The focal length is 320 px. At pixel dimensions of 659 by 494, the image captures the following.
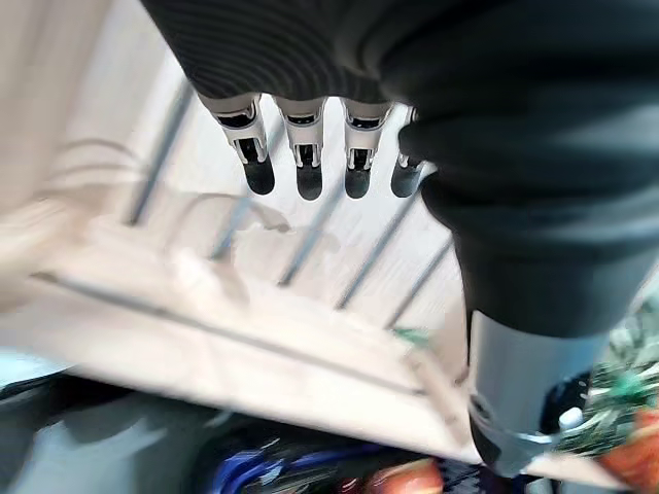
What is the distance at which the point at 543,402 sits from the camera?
61mm

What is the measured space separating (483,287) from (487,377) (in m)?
0.021

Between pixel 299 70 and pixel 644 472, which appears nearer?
pixel 299 70

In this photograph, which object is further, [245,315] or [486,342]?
[245,315]

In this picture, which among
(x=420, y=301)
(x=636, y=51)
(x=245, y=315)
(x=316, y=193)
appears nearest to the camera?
(x=636, y=51)

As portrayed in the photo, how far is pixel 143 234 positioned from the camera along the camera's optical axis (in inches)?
10.19

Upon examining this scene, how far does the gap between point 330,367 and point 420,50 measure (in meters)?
0.254

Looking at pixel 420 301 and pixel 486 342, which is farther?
pixel 420 301

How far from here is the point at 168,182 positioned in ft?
0.831

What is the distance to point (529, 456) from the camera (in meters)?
0.072

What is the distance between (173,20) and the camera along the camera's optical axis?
6.4 centimetres

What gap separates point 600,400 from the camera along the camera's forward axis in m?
0.324

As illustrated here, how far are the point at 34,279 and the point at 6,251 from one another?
18 mm

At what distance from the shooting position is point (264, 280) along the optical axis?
12.04 inches

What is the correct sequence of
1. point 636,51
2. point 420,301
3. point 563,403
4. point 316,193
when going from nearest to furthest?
point 636,51
point 563,403
point 316,193
point 420,301

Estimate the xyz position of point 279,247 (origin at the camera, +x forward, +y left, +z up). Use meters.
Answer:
(0.299, 0.053, 0.017)

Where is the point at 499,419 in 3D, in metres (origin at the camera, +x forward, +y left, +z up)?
(0.069, -0.035, -0.033)

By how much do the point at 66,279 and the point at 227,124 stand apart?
14.7 centimetres

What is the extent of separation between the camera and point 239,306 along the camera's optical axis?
10.41 inches

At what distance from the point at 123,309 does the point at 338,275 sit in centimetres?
19.0

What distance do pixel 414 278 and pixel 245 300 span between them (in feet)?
0.605

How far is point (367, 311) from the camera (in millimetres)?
359

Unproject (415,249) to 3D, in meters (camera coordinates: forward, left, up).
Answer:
(0.345, -0.085, 0.018)
